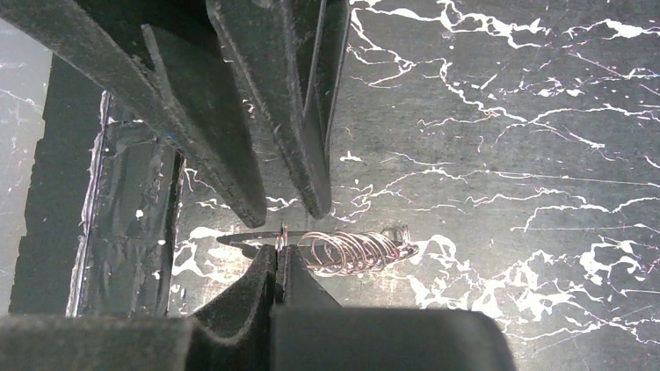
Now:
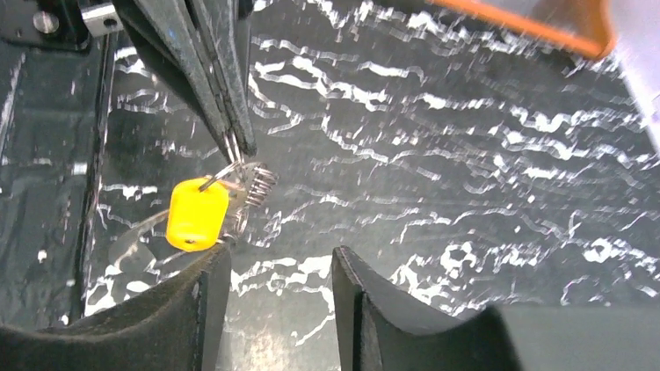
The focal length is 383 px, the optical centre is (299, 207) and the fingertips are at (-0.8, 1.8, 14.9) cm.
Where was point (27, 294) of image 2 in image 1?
[128, 249]
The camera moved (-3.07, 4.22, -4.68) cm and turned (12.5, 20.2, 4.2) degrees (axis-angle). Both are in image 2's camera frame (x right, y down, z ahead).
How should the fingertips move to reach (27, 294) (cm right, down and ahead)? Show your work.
Match in image 1: (128, 249)
Lens distortion: small
Corrected for the turn = (128, 249) rotated by (-12.5, -20.2, -4.2) degrees = (-86, 387)
Parallax in x = -86 − 27 = -113 px
Pixels from centre = -86 − 299 = -385 px
Depth = (focal length × move right − pixels from centre × move ahead) ÷ parallax = (383 × (-3.07) − (-385) × (-4.68)) ÷ (-113) = (-1175.81 − 1801.8) ÷ (-113) = -2977.61 ÷ (-113) = 26.4 cm
Right of the camera ≈ -19.0 cm
Down from the camera ≈ 6.1 cm
Offset = (right, down, depth) − fingertips = (-19.0, 6.1, 26.4) − (-0.8, 1.8, 14.9) = (-18.2, 4.3, 11.5) cm
Would closing now pinch that exact spot? no
